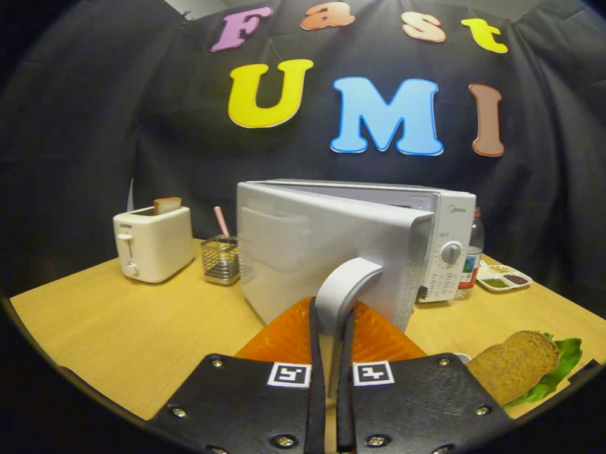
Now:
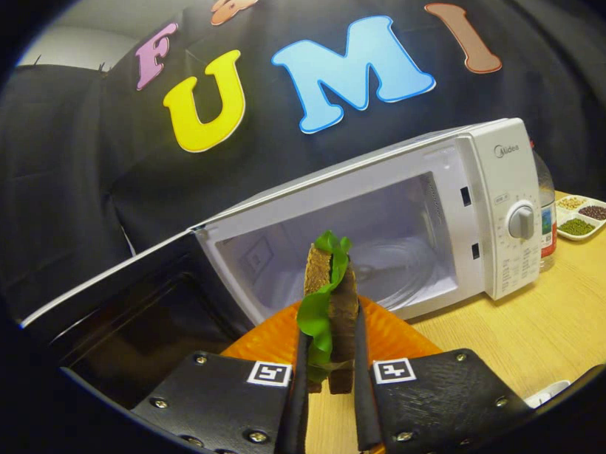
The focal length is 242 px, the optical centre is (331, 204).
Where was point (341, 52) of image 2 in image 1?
[387, 100]
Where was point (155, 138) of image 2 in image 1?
[208, 98]
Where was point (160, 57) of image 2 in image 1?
[244, 33]
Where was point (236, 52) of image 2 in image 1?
[310, 62]
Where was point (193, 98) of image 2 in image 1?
[258, 82]
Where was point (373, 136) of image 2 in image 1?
[380, 171]
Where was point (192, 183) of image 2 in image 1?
[221, 149]
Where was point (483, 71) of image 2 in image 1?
[484, 154]
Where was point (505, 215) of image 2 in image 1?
[442, 245]
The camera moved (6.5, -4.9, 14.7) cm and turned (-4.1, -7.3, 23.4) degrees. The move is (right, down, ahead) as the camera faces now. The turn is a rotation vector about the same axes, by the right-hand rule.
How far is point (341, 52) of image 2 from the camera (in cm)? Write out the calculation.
Match in image 1: (387, 100)
Lens distortion: too large to triangulate
Estimated depth ≈ 48.0 cm
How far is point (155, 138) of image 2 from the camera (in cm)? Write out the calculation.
Match in image 1: (208, 98)
Lens distortion: too large to triangulate
Estimated depth ≈ 61.2 cm
